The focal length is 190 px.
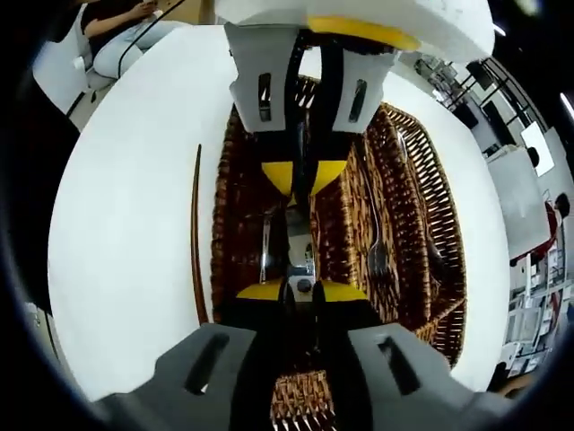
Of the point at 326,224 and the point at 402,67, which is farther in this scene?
the point at 402,67

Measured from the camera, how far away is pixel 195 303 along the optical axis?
0.115 metres

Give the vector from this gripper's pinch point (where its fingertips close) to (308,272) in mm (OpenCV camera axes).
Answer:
(-5, -10, -13)

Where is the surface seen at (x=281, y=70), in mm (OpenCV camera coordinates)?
(-7, -55, 67)

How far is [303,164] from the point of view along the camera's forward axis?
118 millimetres

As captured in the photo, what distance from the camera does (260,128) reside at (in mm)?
90

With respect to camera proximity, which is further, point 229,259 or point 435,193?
point 435,193

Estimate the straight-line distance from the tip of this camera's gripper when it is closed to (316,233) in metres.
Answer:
0.043

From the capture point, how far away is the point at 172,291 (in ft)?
0.358

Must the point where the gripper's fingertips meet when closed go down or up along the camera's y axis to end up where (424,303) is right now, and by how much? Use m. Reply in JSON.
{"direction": "down", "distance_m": 0.038}

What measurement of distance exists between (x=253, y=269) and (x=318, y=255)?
2.18 inches

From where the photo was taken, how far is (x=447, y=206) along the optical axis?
18.6cm

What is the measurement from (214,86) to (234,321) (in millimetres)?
255

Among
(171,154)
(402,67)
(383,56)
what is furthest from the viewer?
(402,67)

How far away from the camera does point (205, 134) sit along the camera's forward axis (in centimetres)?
17.1

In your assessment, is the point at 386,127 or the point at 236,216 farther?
the point at 386,127

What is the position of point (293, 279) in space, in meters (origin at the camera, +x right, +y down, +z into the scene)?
(-0.002, 0.050, 0.112)

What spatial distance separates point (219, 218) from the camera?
9.9cm

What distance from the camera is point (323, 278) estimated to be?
5.70 inches

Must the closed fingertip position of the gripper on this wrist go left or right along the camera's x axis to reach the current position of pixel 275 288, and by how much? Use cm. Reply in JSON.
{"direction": "left", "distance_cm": 2.3}

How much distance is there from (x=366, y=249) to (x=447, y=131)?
19.93 inches

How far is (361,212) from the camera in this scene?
18.4 centimetres

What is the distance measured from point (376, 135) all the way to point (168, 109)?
0.850 feet

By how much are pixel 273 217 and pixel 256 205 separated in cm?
1.7

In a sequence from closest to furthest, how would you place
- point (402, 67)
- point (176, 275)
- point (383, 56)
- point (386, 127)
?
point (383, 56) < point (176, 275) < point (386, 127) < point (402, 67)

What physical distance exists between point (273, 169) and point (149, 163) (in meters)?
0.130

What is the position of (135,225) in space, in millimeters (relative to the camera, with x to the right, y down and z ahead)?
(-135, 21, 115)
